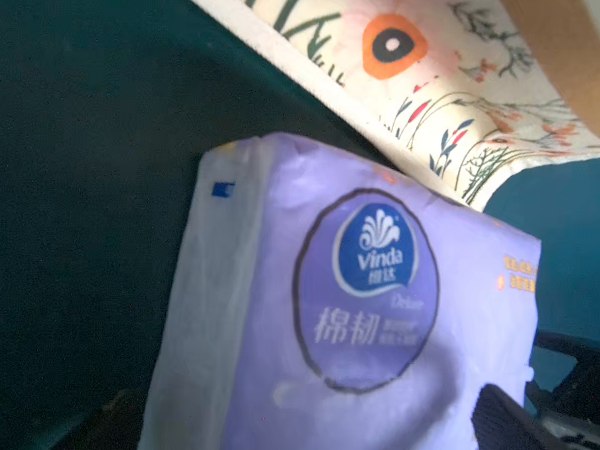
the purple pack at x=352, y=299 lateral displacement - Right by 1 centimetre.
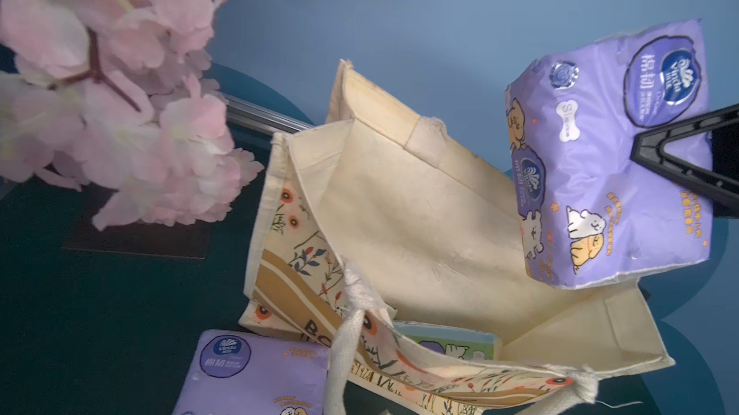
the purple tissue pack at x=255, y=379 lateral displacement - Left by 15 centimetres.
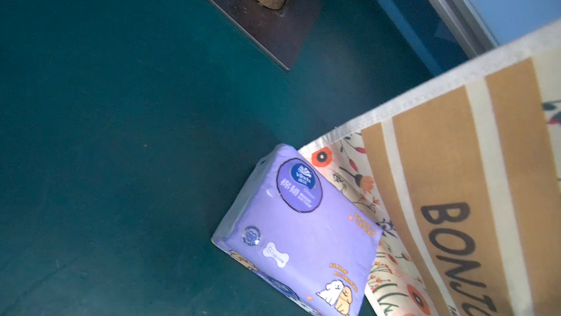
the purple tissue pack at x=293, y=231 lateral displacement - Right by 4 centimetres.
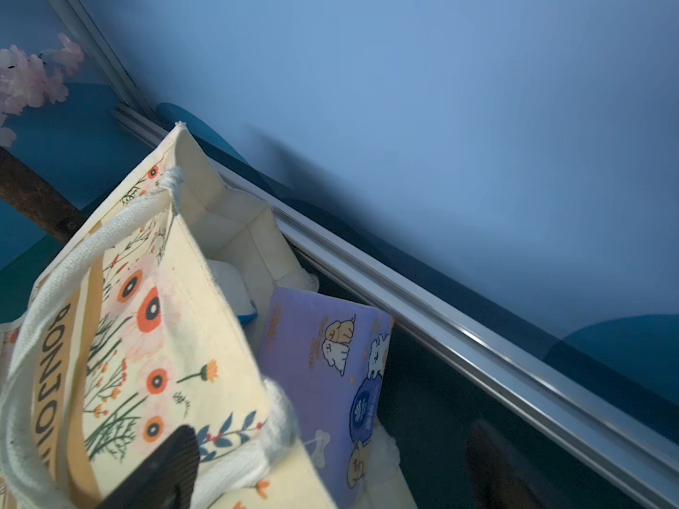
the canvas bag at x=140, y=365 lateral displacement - Left by 12 centimetres.
